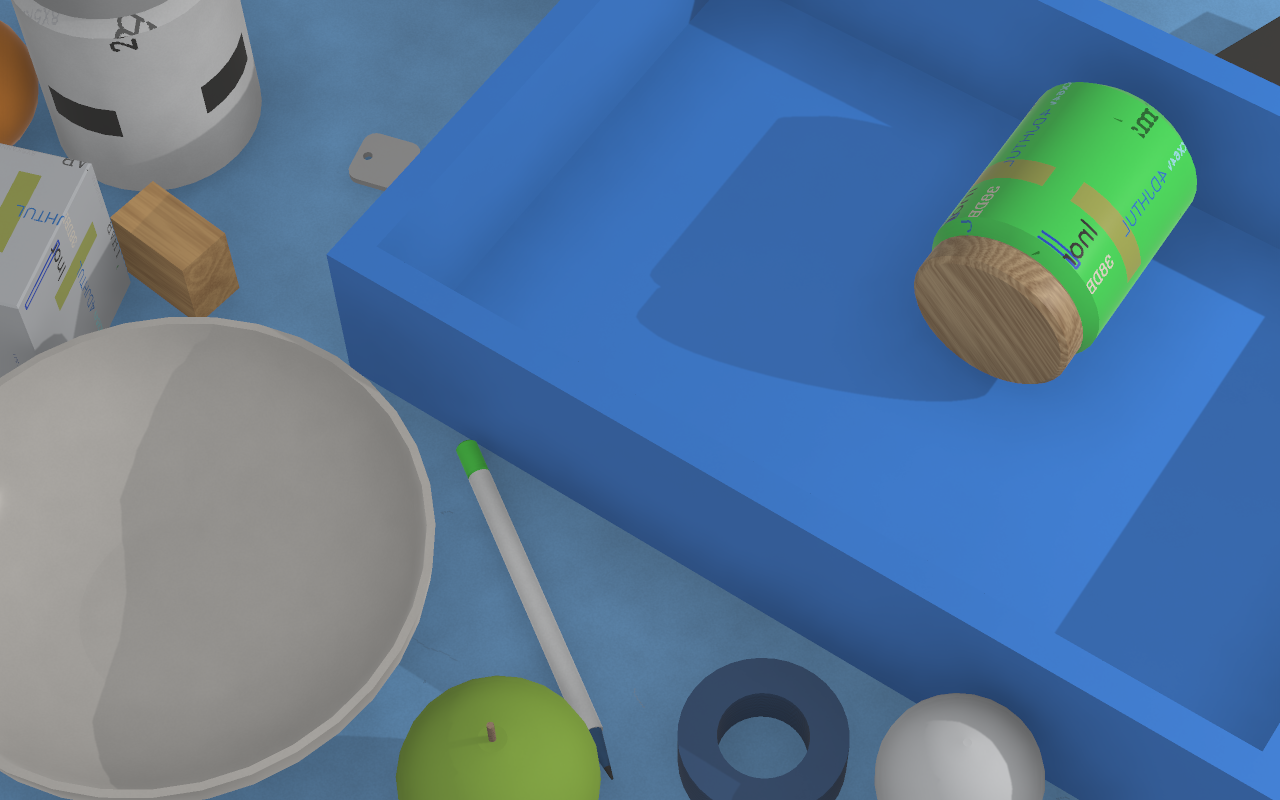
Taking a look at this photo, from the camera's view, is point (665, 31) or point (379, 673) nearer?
point (379, 673)

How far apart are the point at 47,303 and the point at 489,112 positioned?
0.177m

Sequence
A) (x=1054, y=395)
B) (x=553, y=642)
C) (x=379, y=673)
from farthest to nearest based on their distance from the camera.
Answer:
(x=1054, y=395) → (x=553, y=642) → (x=379, y=673)

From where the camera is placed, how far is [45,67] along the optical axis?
3.117ft

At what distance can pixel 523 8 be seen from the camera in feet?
3.457

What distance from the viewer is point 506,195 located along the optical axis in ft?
3.185

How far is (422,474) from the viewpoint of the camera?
34.21 inches

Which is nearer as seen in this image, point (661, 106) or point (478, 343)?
point (478, 343)

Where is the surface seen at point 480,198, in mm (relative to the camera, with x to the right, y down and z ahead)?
(-61, -77, 951)

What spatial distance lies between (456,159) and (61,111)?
0.170 meters

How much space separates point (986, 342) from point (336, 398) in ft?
0.794

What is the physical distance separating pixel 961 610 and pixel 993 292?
14.0 centimetres

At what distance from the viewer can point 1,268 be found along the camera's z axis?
2.918 feet

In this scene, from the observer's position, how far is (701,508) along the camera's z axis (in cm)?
86.4

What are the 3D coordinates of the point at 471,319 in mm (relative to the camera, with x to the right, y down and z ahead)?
(-60, -28, 877)

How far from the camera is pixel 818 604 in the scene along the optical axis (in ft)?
2.838

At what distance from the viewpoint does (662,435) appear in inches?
33.48
